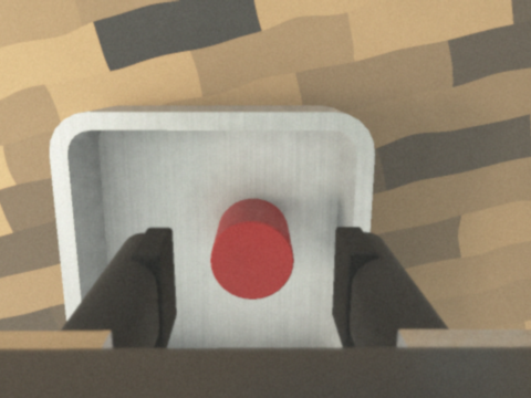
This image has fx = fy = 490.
Fingertips: closer than 12 cm to the cylinder?
a) No b) Yes
b
Fingertips: closer than 3.7 cm to the surface at (280, 268)?
a) No b) Yes
a
Fingertips: closer than 4 cm to the tray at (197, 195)?
a) No b) Yes
a
Fingertips: closer than 6 cm to the surface at (199, 11)?
a) No b) Yes
a
Fingertips: closer than 8 cm to the surface at (197, 307)?
a) No b) Yes
a
